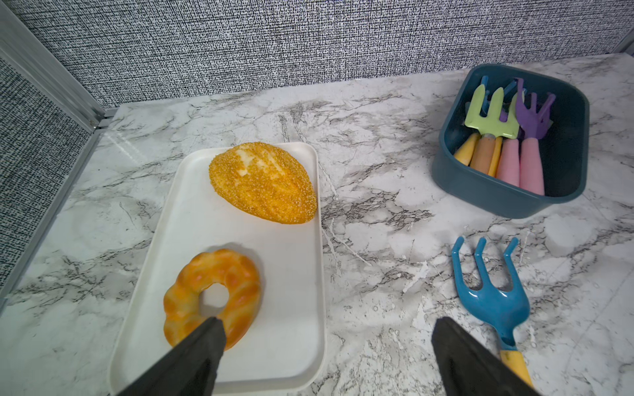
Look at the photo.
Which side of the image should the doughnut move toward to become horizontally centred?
Right

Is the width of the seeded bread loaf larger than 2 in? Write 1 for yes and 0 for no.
1

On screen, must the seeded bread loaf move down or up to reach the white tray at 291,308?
Down

